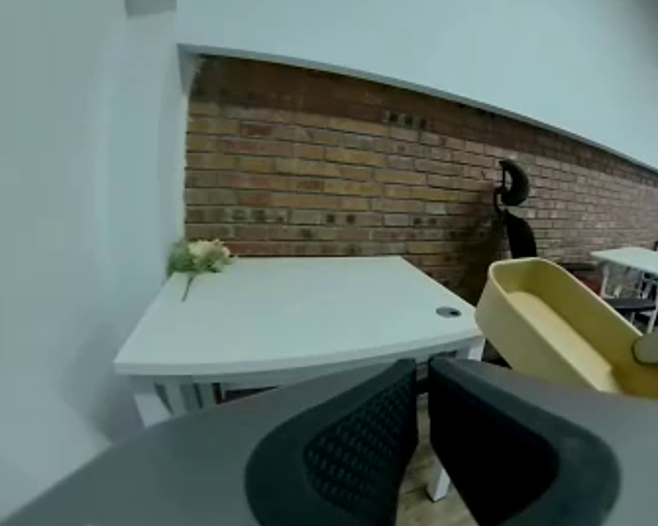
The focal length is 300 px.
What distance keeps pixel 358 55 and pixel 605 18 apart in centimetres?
174.4

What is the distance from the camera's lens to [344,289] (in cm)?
86.7

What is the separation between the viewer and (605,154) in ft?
4.34

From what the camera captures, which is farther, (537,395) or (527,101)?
(527,101)

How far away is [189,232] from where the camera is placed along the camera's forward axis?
1.04 metres

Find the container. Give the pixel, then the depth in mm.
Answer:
(568, 328), 217 mm

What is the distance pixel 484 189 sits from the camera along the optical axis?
3.967 feet

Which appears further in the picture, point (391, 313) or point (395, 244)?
point (395, 244)

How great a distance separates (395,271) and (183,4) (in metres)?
1.09

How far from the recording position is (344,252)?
1.16 metres

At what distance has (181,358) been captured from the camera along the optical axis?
0.54 m

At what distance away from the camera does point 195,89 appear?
90.3 cm

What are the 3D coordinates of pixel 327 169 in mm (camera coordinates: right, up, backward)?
(-16, 337, -1063)

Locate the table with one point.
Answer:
(289, 316)

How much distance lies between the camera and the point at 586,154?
1286 millimetres

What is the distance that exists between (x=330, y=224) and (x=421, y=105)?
60.7 centimetres

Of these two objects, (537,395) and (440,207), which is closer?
(537,395)

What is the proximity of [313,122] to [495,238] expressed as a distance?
1.01 meters

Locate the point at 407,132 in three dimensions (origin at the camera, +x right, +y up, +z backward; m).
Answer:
(0.294, 0.518, -1.070)
